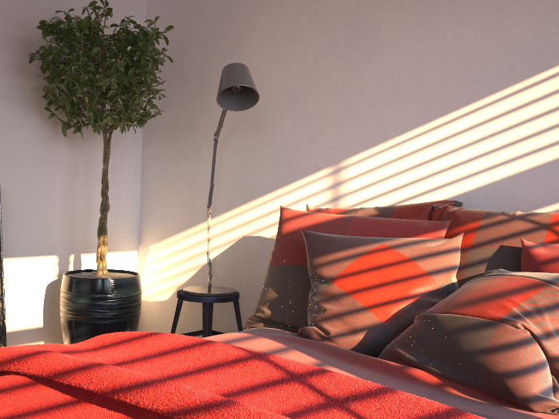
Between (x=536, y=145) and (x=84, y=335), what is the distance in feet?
7.82

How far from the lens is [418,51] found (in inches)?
125

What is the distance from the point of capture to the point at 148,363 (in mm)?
1747

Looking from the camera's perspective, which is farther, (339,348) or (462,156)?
(462,156)

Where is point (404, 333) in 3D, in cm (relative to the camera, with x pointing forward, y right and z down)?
(215, 39, 39)

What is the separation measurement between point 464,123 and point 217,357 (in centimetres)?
183

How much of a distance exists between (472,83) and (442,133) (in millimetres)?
250

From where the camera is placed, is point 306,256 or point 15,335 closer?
point 306,256

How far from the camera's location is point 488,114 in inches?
117

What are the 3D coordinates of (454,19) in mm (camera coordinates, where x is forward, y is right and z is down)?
(3080, 781, -848)

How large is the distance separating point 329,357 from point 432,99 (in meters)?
1.50

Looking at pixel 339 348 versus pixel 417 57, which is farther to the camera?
pixel 417 57

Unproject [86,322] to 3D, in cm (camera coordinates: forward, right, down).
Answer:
(354, -101, 59)

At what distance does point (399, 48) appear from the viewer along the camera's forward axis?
10.7ft

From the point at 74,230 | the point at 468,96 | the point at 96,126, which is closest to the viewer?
the point at 468,96

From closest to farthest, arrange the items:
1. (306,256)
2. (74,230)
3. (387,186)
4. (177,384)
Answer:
1. (177,384)
2. (306,256)
3. (387,186)
4. (74,230)

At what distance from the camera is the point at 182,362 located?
5.64ft

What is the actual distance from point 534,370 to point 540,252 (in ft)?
2.27

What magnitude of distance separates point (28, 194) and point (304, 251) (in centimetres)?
182

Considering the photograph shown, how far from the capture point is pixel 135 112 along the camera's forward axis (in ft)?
12.0

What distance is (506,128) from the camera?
2.93 meters

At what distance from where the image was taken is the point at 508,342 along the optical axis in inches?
71.4

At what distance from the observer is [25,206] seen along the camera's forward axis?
12.3 ft
